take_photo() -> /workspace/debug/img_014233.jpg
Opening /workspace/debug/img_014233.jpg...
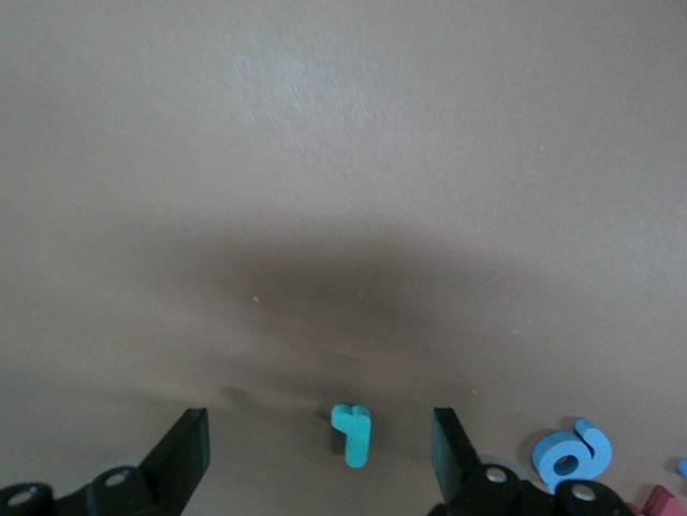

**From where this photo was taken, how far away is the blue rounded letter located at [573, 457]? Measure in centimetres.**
Roughly 18.3 cm from the viewpoint.

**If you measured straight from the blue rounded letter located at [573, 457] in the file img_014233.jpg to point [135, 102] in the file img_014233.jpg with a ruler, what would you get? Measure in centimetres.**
Around 23.4 cm, point to point.

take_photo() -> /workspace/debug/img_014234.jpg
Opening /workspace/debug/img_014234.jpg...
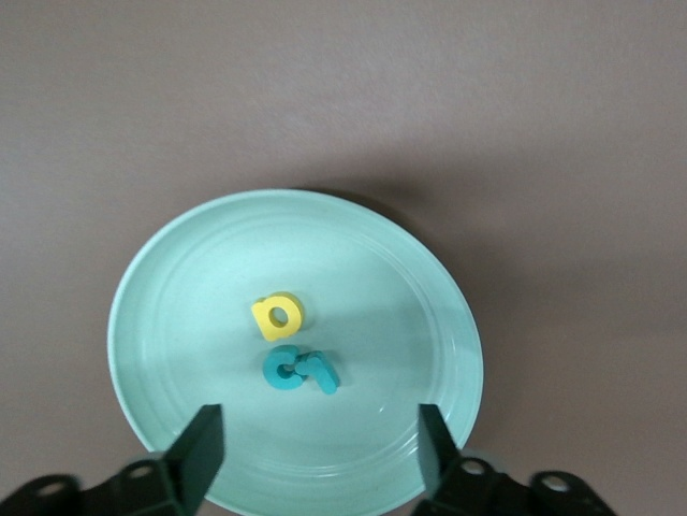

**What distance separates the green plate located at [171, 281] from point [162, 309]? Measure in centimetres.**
Roughly 1.8 cm.

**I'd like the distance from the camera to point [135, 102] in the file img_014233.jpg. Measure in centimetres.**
Close to 15.6 cm.

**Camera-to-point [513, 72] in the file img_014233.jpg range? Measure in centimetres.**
15.8 cm or so.

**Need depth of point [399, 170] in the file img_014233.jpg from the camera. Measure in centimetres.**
16.3 cm from the camera.

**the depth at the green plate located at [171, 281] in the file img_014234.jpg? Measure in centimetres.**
22.2 cm from the camera.

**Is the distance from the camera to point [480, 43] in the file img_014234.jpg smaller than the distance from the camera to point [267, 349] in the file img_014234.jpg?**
yes

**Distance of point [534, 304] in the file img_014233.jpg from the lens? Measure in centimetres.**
About 17.5 cm.

